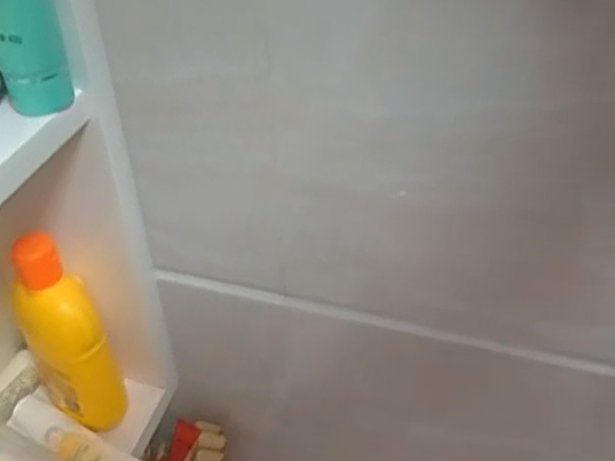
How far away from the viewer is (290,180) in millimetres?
436

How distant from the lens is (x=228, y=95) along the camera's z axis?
40.8cm

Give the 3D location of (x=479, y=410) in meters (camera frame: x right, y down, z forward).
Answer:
(0.128, 0.133, 0.528)

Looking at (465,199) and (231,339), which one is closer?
(465,199)

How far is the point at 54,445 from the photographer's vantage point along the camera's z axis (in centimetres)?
41.7

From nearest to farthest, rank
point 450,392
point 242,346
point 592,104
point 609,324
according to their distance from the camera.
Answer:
1. point 592,104
2. point 609,324
3. point 450,392
4. point 242,346

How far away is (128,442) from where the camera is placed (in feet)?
1.549

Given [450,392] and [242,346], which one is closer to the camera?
[450,392]

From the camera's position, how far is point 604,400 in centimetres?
48.0

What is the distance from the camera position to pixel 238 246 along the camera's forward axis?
1.618ft

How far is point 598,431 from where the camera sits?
0.500 m

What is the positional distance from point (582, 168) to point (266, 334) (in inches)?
11.24

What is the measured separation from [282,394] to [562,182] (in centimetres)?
32.7

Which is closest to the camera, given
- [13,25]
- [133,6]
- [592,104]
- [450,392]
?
[13,25]

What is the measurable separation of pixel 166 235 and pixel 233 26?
0.596 feet

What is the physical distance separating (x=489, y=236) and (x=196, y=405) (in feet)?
1.175

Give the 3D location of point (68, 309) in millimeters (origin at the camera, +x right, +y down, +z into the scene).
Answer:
(-132, 43, 383)

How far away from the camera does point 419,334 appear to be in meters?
0.496

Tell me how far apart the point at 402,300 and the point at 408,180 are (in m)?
0.102

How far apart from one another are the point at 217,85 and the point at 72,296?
0.481ft

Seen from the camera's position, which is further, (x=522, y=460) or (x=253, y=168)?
(x=522, y=460)

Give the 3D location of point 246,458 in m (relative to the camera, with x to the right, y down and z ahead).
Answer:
(-0.060, 0.222, 0.694)

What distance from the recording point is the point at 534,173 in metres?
0.379
